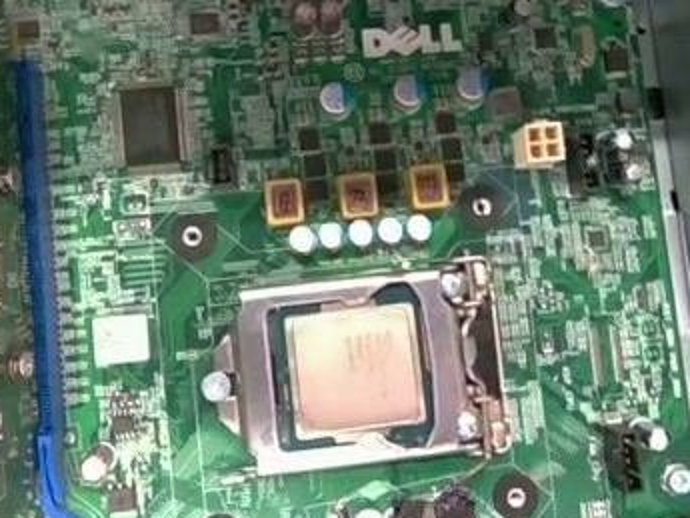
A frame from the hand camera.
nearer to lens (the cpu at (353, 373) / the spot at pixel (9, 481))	spot at pixel (9, 481)
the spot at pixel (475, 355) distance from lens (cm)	21
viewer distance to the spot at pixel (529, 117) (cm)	21
